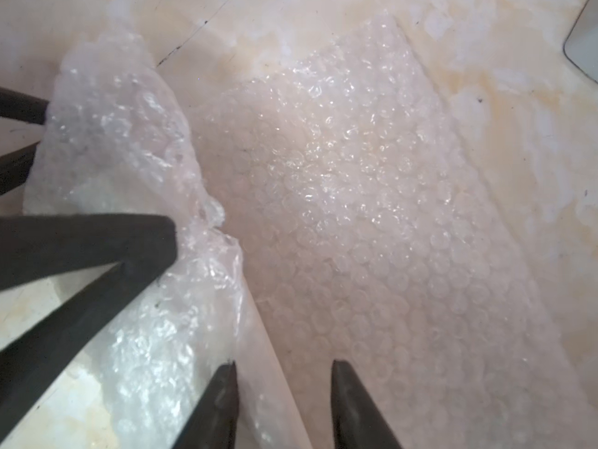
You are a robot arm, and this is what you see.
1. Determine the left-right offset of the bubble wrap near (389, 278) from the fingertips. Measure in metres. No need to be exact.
About 0.06m to the right, I think.
